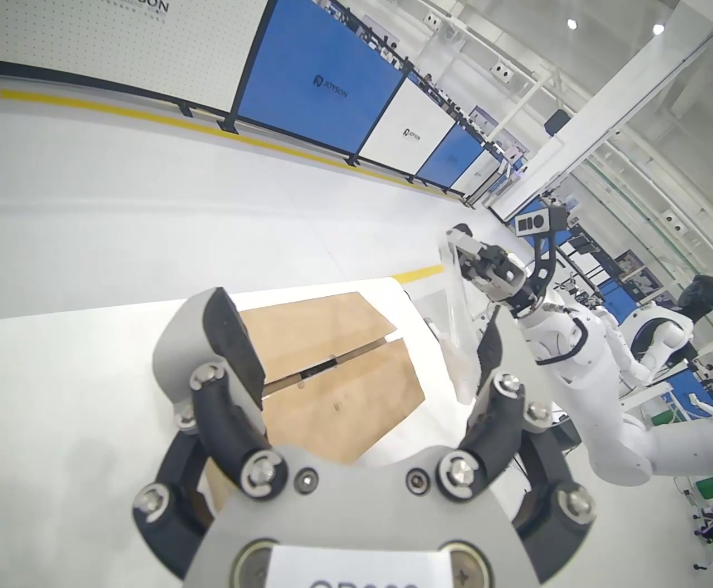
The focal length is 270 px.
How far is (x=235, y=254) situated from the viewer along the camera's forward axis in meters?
1.37

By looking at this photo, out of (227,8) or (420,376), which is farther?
(227,8)

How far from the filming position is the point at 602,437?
42.0 cm

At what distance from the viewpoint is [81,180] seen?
1108 millimetres

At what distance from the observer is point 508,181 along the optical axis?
5725 millimetres

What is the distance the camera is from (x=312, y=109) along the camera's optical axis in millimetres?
2295

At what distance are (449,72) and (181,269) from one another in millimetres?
7536

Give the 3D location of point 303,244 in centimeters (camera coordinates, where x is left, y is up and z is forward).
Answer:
(38.3, 32.8, 173.2)

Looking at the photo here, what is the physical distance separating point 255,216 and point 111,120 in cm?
96.0

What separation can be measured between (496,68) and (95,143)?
738.6 cm

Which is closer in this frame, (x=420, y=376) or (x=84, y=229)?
(x=420, y=376)

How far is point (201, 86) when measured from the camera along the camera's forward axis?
173.1cm

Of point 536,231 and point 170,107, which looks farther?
point 170,107

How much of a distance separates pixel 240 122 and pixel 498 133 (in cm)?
576.1

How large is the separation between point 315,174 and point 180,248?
1546mm

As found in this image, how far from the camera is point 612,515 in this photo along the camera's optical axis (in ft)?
6.36

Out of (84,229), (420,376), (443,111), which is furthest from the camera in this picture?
(443,111)

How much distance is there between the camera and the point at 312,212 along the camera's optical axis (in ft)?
6.59

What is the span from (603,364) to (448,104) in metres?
3.71

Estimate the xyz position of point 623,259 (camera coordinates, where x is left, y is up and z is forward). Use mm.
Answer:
(-5759, 777, 5550)

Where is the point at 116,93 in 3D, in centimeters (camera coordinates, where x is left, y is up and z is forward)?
(158.2, 128.6, 155.1)

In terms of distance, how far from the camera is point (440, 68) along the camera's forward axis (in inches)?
228.79

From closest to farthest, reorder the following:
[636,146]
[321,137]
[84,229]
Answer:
1. [84,229]
2. [321,137]
3. [636,146]
